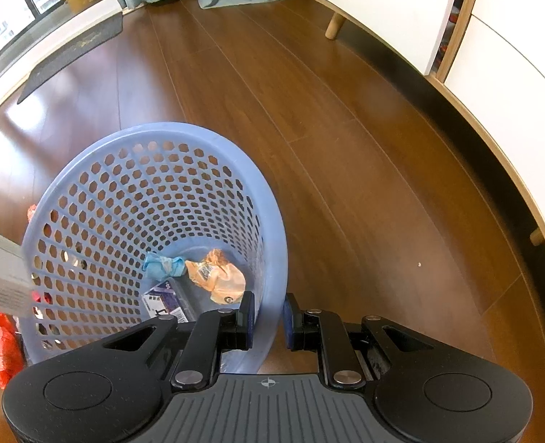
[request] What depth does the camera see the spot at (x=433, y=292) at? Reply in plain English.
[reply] The spot at (x=433, y=292) sits about 29.9 cm away.
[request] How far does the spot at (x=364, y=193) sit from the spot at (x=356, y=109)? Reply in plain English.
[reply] Roughly 18.2 cm in a straight line.
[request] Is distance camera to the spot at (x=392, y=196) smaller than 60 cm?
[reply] yes
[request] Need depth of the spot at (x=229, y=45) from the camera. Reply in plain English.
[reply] It's about 57.8 cm away.
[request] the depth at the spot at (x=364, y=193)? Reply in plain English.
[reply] 36.7 cm, roughly.
